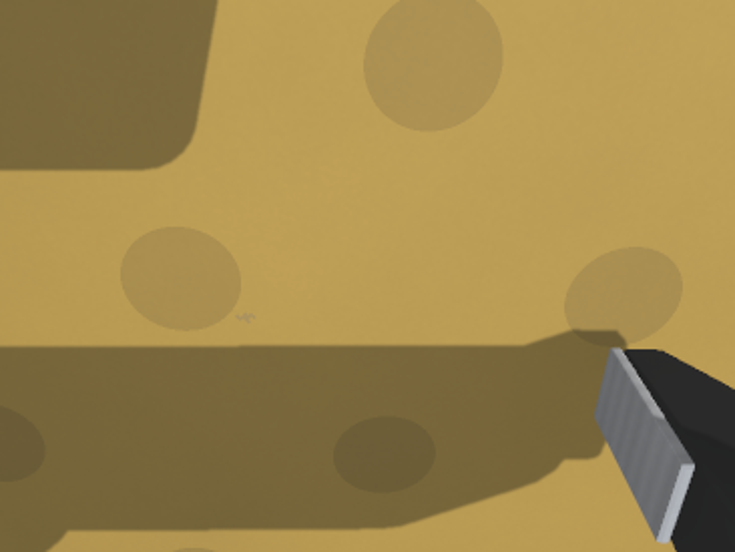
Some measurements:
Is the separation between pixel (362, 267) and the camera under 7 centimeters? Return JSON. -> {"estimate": false}
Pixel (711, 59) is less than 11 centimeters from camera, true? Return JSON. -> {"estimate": true}
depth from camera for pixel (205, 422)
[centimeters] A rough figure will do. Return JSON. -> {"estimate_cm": 11}
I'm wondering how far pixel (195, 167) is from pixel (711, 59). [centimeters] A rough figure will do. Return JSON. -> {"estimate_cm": 6}
